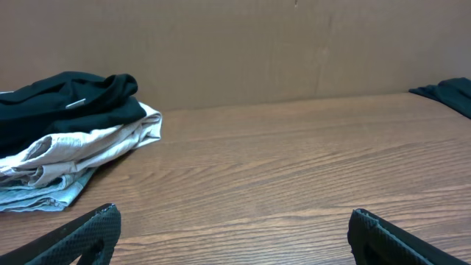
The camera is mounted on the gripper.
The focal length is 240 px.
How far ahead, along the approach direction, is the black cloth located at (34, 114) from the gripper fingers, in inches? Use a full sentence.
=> Along where the gripper points, the separation between its tips and the black cloth located at (34, 114) is 8.9 in.
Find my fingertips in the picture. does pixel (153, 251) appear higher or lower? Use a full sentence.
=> In the picture, pixel (153, 251) appears lower than the fingertips.
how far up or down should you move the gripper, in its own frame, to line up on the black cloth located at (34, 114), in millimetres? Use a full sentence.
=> For the arm to point straight at the black cloth located at (34, 114), its up/down shift in the tool frame is 46 mm down.
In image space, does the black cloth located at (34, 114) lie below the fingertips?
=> No.
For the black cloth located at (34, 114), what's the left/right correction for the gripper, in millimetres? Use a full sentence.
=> In the left-right direction, the black cloth located at (34, 114) is displaced from the claw by 271 mm to the left.
